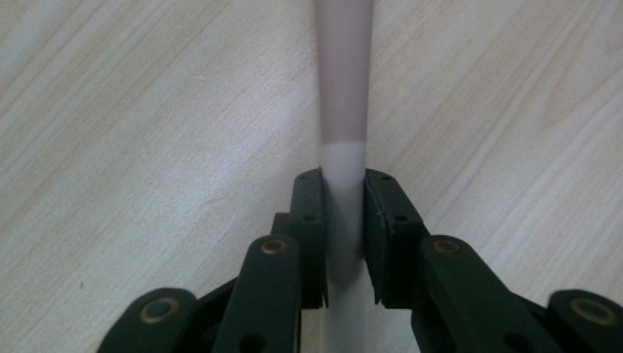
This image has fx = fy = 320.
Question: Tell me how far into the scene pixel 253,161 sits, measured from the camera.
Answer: 10.7 centimetres.

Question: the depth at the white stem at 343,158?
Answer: 8.9 centimetres.

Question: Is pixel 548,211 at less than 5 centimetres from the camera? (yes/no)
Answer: No.

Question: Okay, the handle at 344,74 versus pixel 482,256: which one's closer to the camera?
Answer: The handle at 344,74.

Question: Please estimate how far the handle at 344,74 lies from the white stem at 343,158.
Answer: 2.2 centimetres.

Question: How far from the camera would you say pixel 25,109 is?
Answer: 10.1 centimetres.

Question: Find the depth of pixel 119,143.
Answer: 10.3 centimetres.

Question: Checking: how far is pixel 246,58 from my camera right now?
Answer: 10.8 centimetres.

